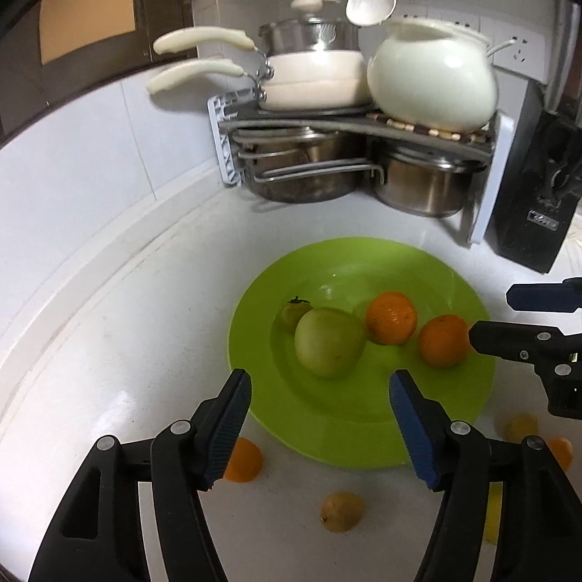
(1) Looking at this photo, is the white pot or the black knife block farther from where the picture was taken?
Solution: the black knife block
(2) As seen in the photo, which lies farther from the camera: the green plate or the green apple?
Solution: the green plate
(3) What does the green apple measure across?
Solution: 1.9 inches
